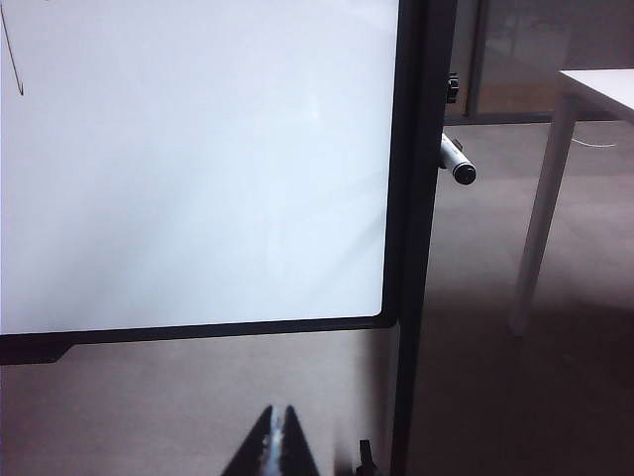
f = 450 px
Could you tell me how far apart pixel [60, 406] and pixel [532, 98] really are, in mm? 3038
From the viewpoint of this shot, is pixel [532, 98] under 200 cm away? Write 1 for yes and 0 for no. 0
